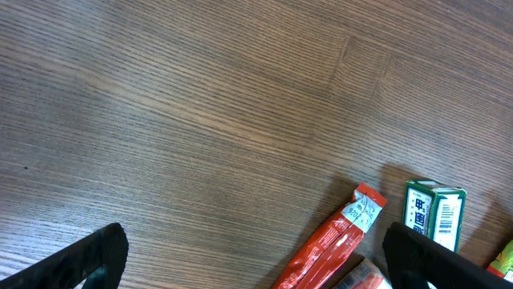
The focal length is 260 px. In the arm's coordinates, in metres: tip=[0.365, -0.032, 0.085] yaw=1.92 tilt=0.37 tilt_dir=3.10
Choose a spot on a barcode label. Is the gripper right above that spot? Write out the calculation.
Barcode label: pixel (450, 205)
Spot straight below the gripper: (236, 175)
Error right in the picture: about 0.151 m
Error up in the picture: about -0.018 m
Picture right, in the arm's axes = (cos(yaw), sin(yaw)) = (cos(1.92), sin(1.92)) = (-0.342, 0.940)
Picture up, in the arm's axes = (-sin(yaw), cos(yaw)) = (-0.940, -0.342)
Move = error right * picture right + error up * picture up = 0.151 * (-0.342, 0.940) + (-0.018) * (-0.940, -0.342) = (-0.035, 0.148) m
Target = tip + move = (0.365, -0.032) + (-0.035, 0.148) = (0.330, 0.116) m
Length of the move = sqrt((-0.035)^2 + 0.148^2) = 0.152 m
Lined up (within 0.02 m)? 0.152 >= 0.02, so no
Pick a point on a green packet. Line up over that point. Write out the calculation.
Green packet: pixel (434, 199)
Spot straight below the gripper: (236, 175)
Error right in the picture: about 0.139 m
Error up in the picture: about -0.015 m
Picture right, in the arm's axes = (cos(yaw), sin(yaw)) = (cos(1.92), sin(1.92)) = (-0.342, 0.940)
Picture up, in the arm's axes = (-sin(yaw), cos(yaw)) = (-0.940, -0.342)
Move = error right * picture right + error up * picture up = 0.139 * (-0.342, 0.940) + (-0.015) * (-0.940, -0.342) = (-0.033, 0.136) m
Target = tip + move = (0.365, -0.032) + (-0.033, 0.136) = (0.332, 0.104) m
Length of the move = sqrt((-0.033)^2 + 0.136^2) = 0.140 m
Lined up before the move (within 0.02 m)? 0.140 >= 0.02, so no
